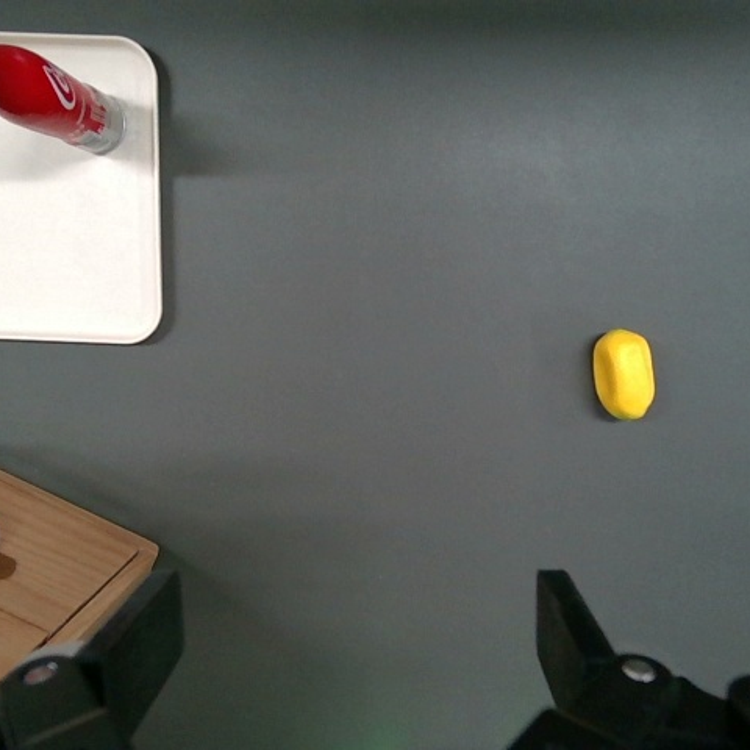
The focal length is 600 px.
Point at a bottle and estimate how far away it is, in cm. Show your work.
Position in the image: (16, 82)
Edge pixels: (1, 114), (35, 55)
Apparent span = sqrt((35 - 1)^2 + (114 - 55)^2) = 68 px
Real span ≈ 4.7 cm
Distance = focal length * real span / apparent span = 600 * 4.7 / 68 = 41.5 cm
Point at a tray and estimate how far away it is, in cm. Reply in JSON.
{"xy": [19, 235], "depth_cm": 54.9}
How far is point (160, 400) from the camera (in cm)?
57.6
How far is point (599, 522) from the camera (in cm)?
59.3
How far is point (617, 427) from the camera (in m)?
0.576
